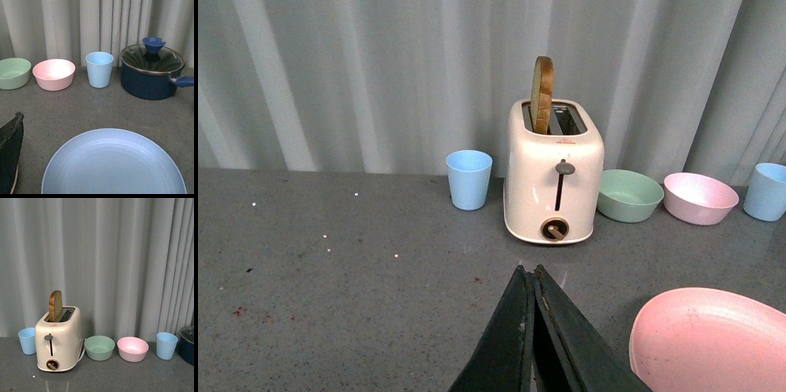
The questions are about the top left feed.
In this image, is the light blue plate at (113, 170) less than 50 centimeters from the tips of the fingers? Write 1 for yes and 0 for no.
1
